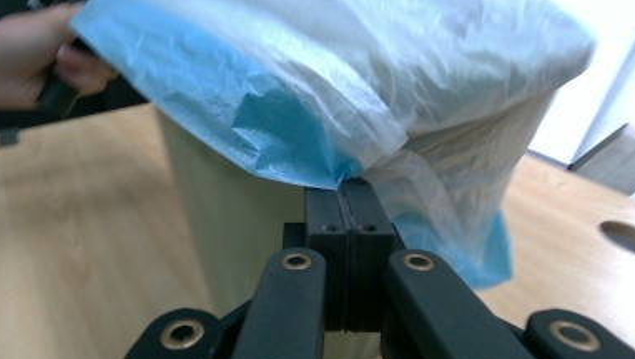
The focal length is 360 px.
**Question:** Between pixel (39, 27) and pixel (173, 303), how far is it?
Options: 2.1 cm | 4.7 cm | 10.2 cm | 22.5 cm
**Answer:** 22.5 cm

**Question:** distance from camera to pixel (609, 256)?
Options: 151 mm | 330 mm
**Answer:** 330 mm

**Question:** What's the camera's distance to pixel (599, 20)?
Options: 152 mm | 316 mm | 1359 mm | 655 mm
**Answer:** 1359 mm

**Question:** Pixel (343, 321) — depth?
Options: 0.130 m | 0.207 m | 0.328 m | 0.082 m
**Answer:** 0.082 m

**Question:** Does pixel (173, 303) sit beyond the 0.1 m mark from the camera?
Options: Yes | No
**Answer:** Yes

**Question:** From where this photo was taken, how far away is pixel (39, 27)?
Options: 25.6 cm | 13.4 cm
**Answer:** 25.6 cm

